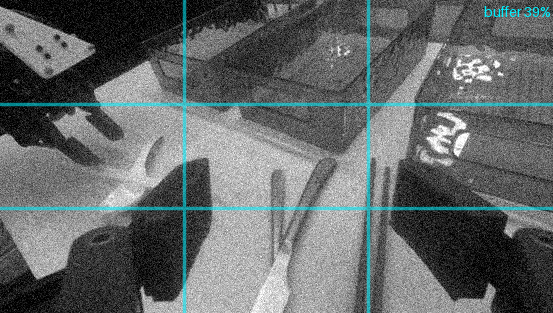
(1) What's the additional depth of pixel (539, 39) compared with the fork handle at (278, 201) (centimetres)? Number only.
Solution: 8.9
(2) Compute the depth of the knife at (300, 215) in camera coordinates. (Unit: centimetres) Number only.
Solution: 24.3
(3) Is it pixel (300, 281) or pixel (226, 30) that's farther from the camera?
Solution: pixel (226, 30)
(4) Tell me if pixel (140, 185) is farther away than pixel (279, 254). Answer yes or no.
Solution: Yes.
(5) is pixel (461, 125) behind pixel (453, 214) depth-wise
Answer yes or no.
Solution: Yes.
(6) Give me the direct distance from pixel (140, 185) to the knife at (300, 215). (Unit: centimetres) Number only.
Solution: 17.6
